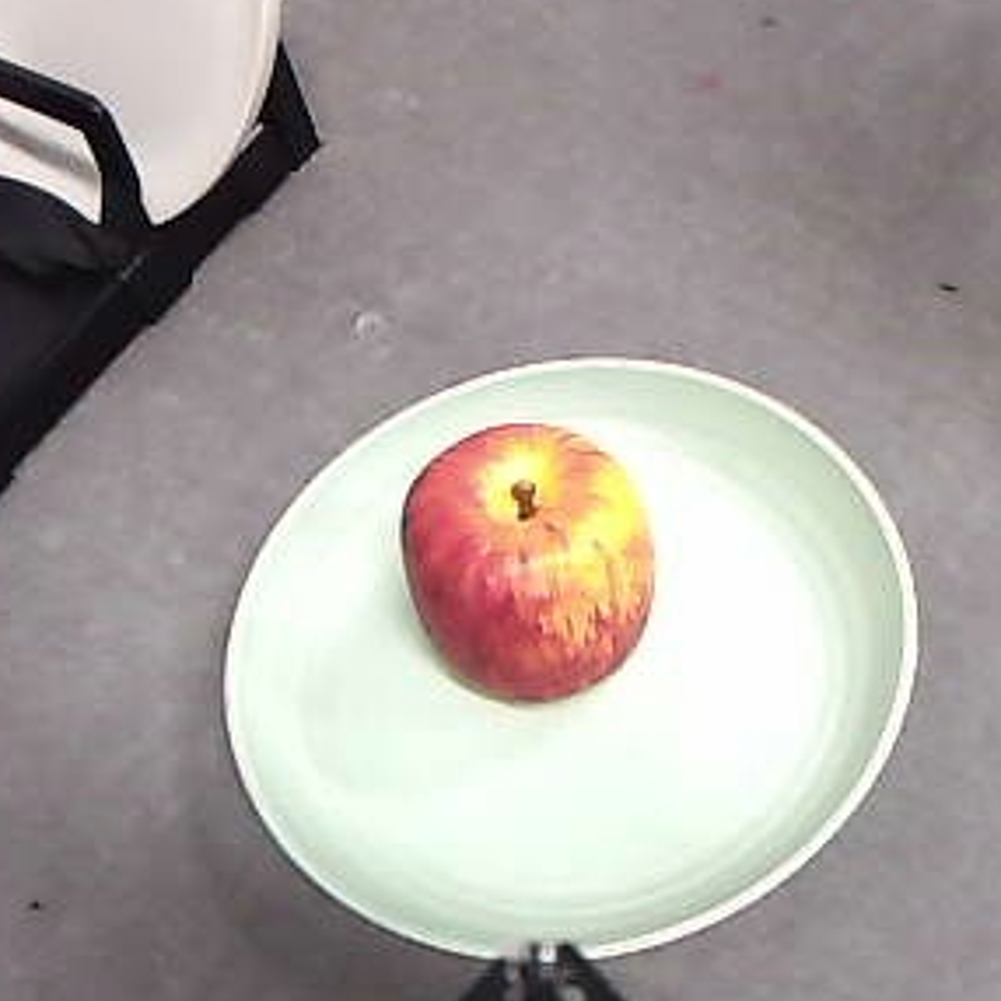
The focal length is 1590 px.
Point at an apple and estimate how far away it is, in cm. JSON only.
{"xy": [530, 561], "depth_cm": 42.6}
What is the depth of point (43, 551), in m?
0.537
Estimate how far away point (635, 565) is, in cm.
44.0
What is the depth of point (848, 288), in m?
0.535
